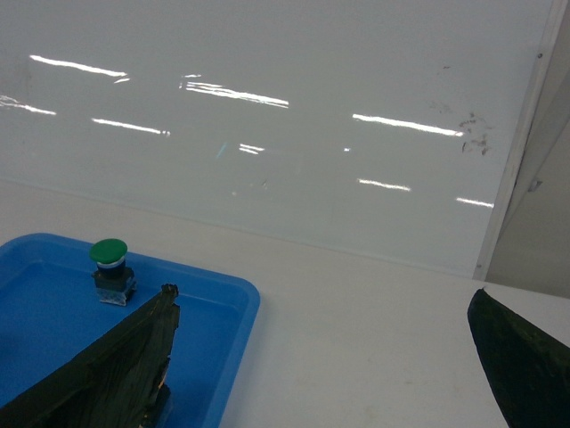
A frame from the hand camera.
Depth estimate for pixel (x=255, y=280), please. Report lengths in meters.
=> 0.494
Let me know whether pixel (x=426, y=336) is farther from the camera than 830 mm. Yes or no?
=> no
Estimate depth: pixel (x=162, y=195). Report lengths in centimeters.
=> 60.7
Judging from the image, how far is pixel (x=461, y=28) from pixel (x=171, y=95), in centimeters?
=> 44.7
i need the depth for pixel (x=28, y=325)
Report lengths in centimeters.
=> 38.9
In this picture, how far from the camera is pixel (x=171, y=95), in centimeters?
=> 56.9
